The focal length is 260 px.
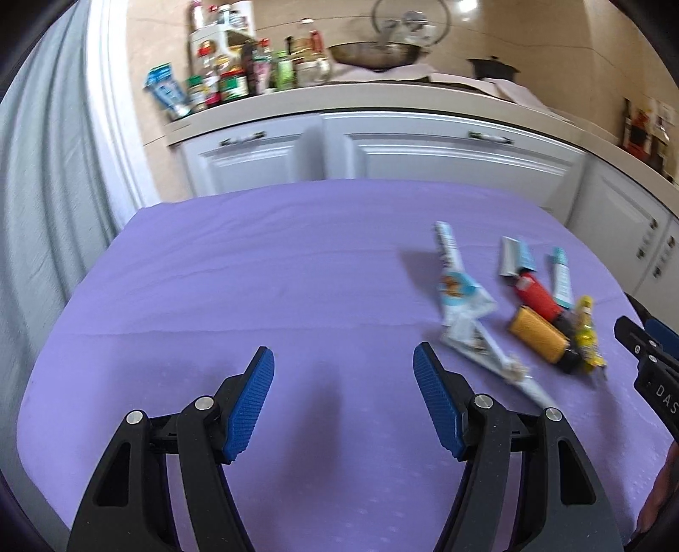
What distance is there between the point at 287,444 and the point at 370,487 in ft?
0.178

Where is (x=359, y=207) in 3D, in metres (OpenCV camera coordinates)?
(0.022, -0.103, 0.335)

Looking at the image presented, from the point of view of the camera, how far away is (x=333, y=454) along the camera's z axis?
0.125 meters

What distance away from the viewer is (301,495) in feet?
0.350

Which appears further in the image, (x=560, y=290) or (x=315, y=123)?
(x=315, y=123)

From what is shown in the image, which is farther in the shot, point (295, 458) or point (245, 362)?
point (245, 362)

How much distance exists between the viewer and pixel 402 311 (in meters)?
0.202

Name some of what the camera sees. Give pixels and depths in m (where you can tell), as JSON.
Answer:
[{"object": "curtain", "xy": [47, 212]}, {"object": "trash", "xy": [539, 331], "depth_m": 0.150}]

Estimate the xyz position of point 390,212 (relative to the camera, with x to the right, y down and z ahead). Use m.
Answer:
(0.061, -0.094, 0.322)

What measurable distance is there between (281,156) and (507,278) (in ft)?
1.861

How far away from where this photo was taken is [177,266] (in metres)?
0.268

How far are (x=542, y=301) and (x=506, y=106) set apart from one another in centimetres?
57.7

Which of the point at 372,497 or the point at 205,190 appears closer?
the point at 372,497

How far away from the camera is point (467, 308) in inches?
7.25

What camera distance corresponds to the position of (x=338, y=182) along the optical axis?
1.291ft

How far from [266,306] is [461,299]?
159mm

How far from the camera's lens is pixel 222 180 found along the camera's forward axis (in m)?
0.611

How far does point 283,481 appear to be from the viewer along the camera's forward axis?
0.369 ft
